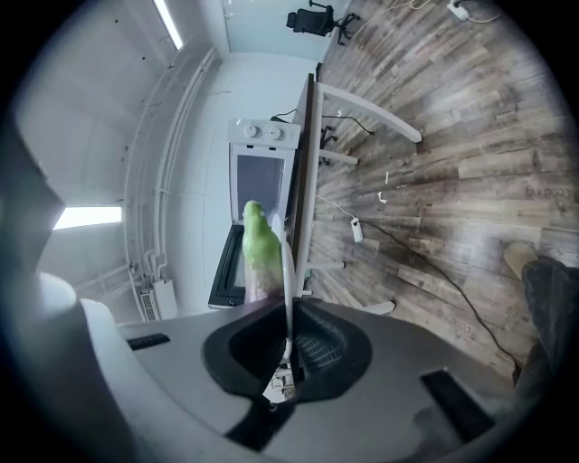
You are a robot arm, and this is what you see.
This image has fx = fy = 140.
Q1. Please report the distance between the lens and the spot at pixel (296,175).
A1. 49 cm

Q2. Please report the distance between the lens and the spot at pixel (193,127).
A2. 209 cm

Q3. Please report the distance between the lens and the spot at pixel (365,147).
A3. 110 cm

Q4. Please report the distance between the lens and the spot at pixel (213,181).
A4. 231 cm

